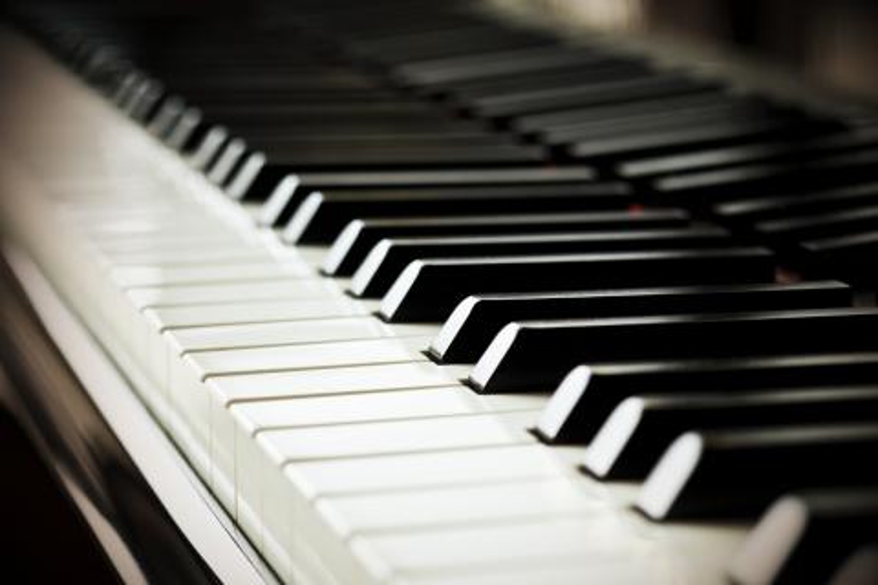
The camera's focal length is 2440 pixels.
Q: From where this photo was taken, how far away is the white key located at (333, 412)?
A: 16.4 inches.
